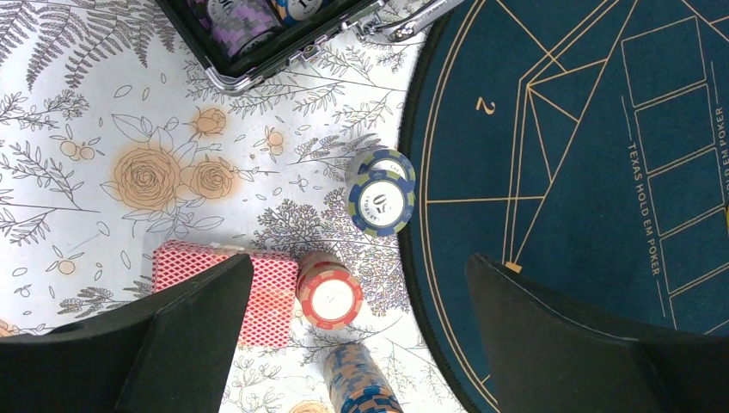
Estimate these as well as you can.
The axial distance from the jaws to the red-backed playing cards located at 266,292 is 4 cm.
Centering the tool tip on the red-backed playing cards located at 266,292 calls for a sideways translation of 7 cm to the left.
